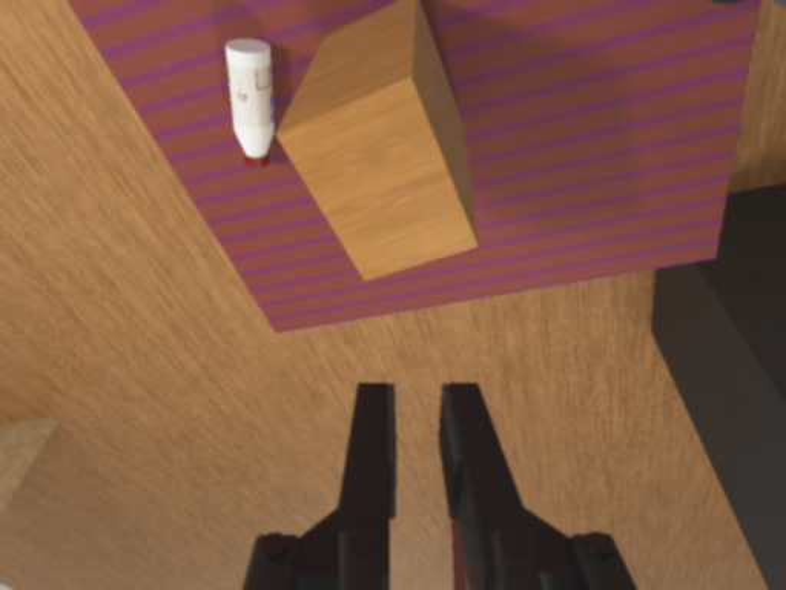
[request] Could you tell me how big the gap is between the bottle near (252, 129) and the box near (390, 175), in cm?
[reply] 6
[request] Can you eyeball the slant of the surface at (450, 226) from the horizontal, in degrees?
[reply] 0
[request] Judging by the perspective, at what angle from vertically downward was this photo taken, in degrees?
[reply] 42
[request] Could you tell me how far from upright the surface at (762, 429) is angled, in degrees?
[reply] 0
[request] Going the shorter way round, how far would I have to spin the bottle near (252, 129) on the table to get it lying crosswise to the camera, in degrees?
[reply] 84
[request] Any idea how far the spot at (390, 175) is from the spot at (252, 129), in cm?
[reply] 27
